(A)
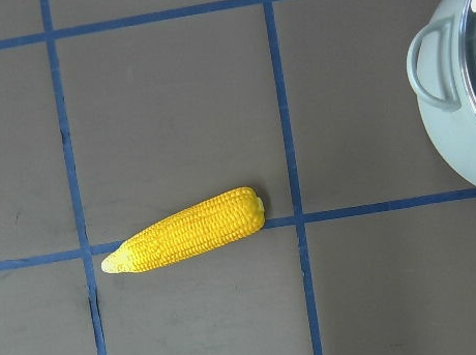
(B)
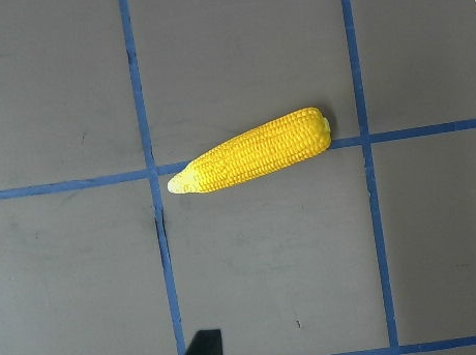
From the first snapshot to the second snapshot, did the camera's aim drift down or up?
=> down
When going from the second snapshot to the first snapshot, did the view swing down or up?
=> up
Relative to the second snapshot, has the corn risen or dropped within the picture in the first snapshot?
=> dropped
